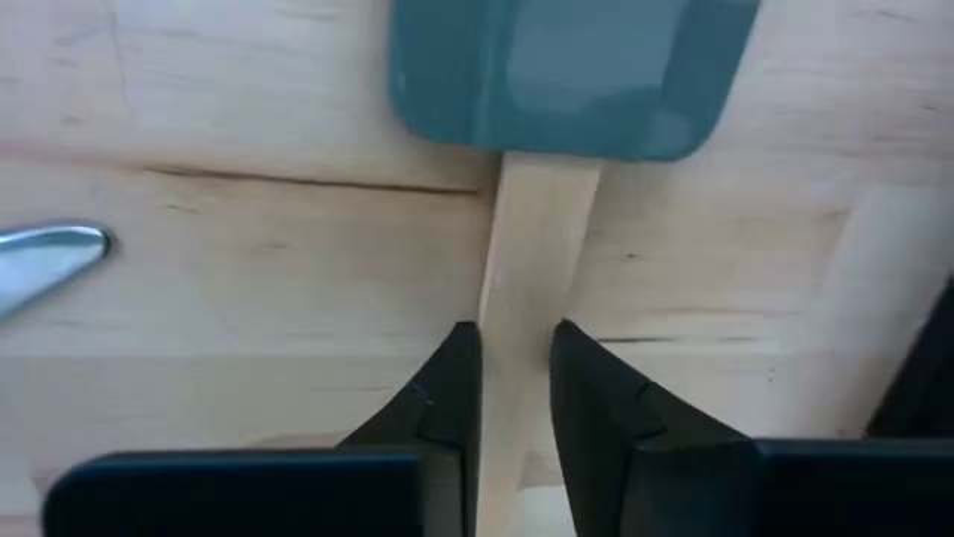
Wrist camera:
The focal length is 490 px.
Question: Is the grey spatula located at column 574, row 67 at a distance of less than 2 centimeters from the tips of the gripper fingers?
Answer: no

